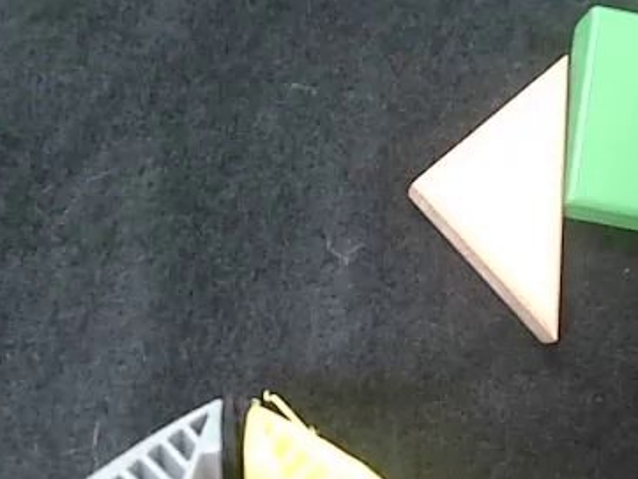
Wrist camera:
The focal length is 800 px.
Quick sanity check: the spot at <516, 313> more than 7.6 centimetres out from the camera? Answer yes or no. Yes
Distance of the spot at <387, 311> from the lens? 14 centimetres
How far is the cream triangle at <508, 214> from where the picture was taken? 14 centimetres
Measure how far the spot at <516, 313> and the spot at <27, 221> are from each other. 9 centimetres
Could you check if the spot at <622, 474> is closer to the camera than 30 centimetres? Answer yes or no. Yes
